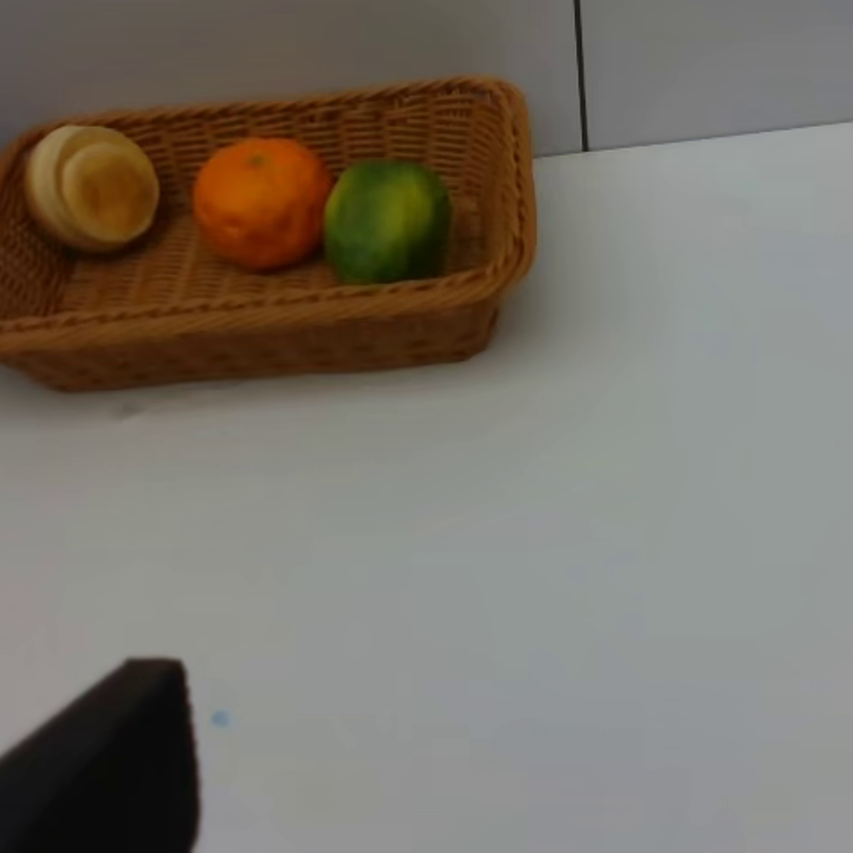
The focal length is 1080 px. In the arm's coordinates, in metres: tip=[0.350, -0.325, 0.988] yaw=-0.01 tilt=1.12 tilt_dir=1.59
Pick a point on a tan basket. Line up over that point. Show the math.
Tan basket: pixel (159, 311)
Going straight down, the gripper lands: below the picture
Gap right in the picture ≈ -0.186 m
Gap up in the picture ≈ 0.318 m
Picture right, in the arm's axes = (cos(yaw), sin(yaw)) = (cos(-0.01), sin(-0.01)) = (1.000, -0.010)
Picture up, in the arm's axes = (-sin(yaw), cos(yaw)) = (0.010, 1.000)
Move = gap right × picture right + gap up × picture up = -0.186 × (1.000, -0.010) + 0.318 × (0.010, 1.000) = (-0.183, 0.320) m
Goal = tip + move = (0.350, -0.325) + (-0.183, 0.320) = (0.167, -0.005) m
Distance to move = √((-0.183)² + 0.320²) = 0.369 m
Already lined up (within 0.02 m)? 0.369 ≥ 0.02, so no
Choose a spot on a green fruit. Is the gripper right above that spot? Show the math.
Green fruit: pixel (389, 206)
Going straight down, the gripper lands: below the picture
Gap right in the picture ≈ -0.084 m
Gap up in the picture ≈ 0.382 m
Picture right, in the arm's axes = (cos(yaw), sin(yaw)) = (cos(-0.01), sin(-0.01)) = (1.000, -0.010)
Picture up, in the arm's axes = (-sin(yaw), cos(yaw)) = (0.010, 1.000)
Move = gap right × picture right + gap up × picture up = -0.084 × (1.000, -0.010) + 0.382 × (0.010, 1.000) = (-0.080, 0.383) m
Goal = tip + move = (0.350, -0.325) + (-0.080, 0.383) = (0.270, 0.058) m
Distance to move = √((-0.080)² + 0.383²) = 0.391 m
Lined up (within 0.02 m)? 0.391 ≥ 0.02, so no
